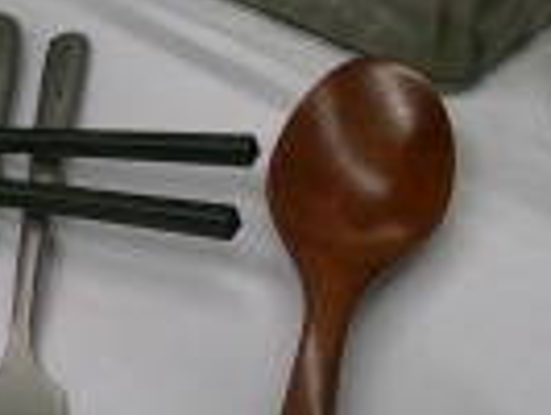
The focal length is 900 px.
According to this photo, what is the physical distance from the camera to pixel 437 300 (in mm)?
196

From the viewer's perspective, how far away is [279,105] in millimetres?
250

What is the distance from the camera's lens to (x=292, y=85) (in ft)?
0.844

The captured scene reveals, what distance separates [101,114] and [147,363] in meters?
0.091

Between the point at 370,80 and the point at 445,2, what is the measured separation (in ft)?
0.110

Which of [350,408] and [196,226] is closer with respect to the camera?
[350,408]

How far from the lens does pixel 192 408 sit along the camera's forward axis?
0.576 feet

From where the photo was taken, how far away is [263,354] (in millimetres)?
186

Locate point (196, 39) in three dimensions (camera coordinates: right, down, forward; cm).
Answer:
(-2.5, -5.0, 27.8)

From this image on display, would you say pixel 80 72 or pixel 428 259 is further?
pixel 80 72

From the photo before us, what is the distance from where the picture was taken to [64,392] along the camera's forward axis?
0.178 m

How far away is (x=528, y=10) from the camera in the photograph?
0.256 meters

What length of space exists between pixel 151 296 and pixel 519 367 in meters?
0.077

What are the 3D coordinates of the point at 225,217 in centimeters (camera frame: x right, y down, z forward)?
(-1.1, 0.2, 19.6)

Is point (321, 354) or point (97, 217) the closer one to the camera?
point (321, 354)

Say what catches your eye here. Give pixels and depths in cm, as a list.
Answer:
- brown wooden spoon (337,209): 20.0 cm
- steel fork (14,396): 17.6 cm

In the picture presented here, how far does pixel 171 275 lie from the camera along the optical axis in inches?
8.00

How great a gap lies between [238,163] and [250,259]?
0.027m
